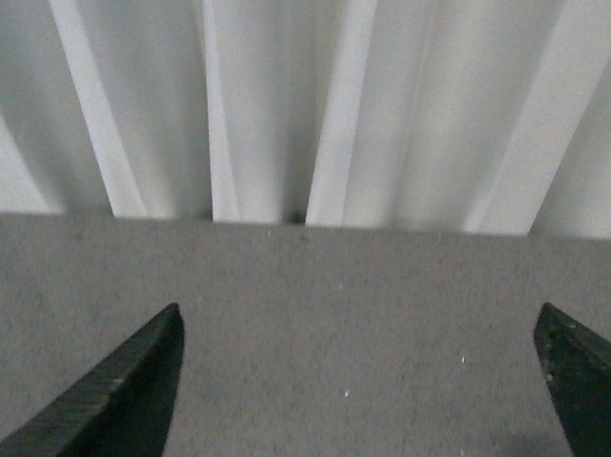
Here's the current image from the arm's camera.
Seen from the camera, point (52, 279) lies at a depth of 546 millimeters.
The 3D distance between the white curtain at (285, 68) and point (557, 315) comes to 437 millimeters.
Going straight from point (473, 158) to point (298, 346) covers 286 millimeters.
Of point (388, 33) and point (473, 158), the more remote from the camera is point (473, 158).
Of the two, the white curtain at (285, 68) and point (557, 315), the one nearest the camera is point (557, 315).
